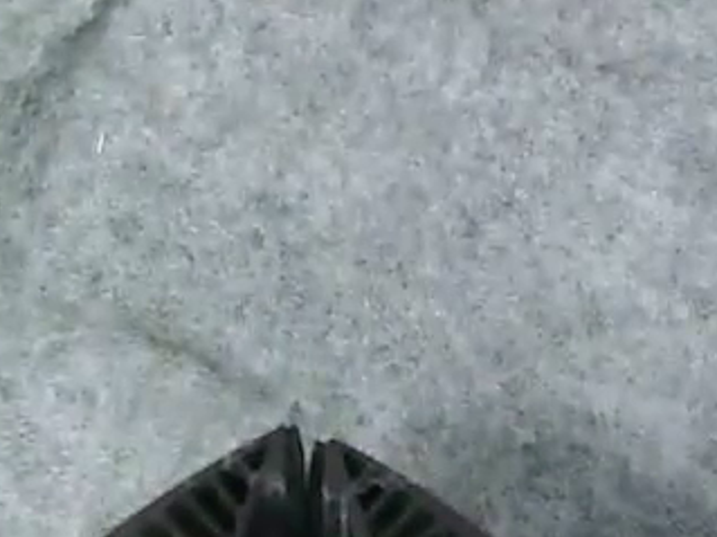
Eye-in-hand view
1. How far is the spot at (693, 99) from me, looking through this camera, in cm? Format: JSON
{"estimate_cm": 18.1}
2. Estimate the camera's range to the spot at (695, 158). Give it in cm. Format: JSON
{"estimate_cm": 17.7}
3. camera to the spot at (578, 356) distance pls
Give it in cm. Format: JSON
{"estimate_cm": 16.6}
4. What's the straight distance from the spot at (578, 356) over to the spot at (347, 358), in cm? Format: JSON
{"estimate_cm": 3.8}
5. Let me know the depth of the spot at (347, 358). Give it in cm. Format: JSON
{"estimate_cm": 16.7}
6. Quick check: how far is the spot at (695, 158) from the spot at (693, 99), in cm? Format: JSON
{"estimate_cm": 1.2}
